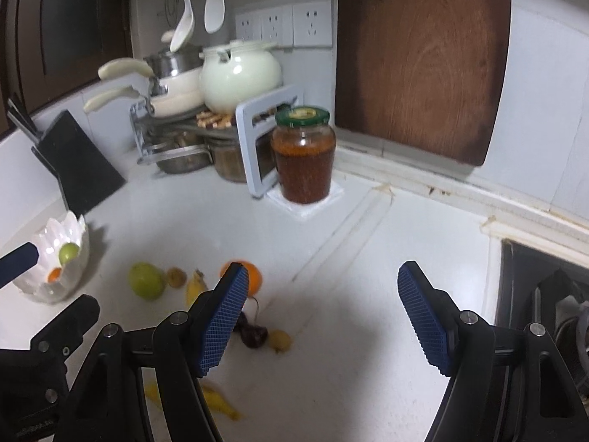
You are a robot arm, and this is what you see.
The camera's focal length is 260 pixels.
The direction from the orange at [256, 275] to the jar at [303, 137] in the image: down or up?
(A) up (B) down
A
Is the jar at [303, 137] narrow enough to fit between fingers that open to 20 centimeters?
(A) No (B) Yes
B
